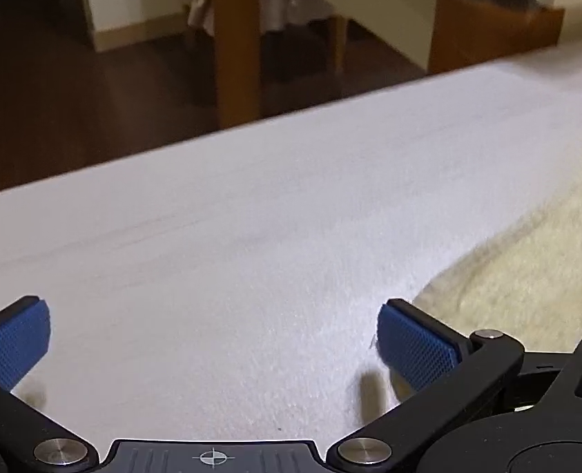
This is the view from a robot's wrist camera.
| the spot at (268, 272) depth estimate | 19.7 centimetres. |
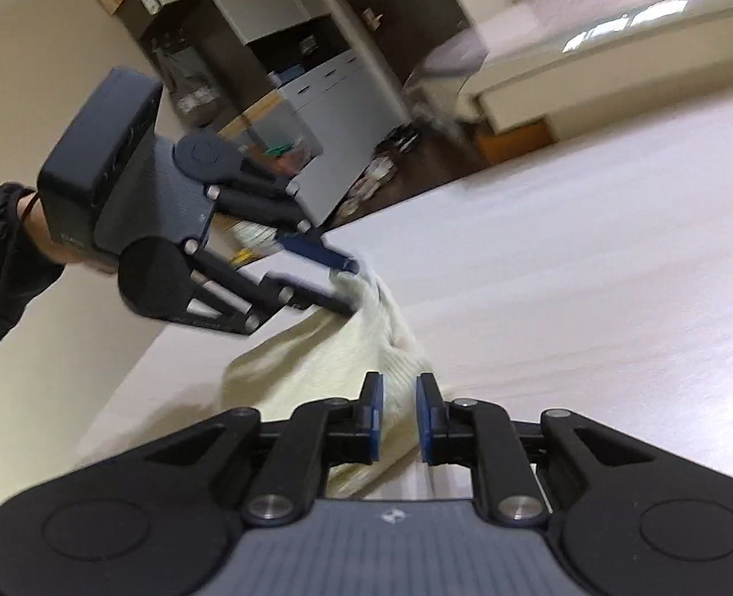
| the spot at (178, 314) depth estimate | 21.2 centimetres. |
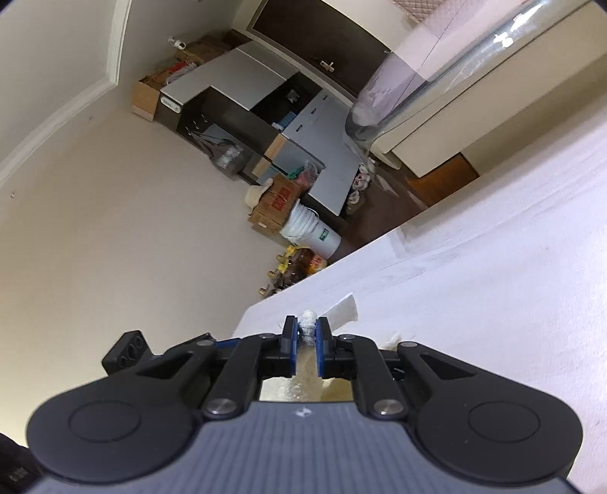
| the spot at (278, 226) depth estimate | 211.4 centimetres. |
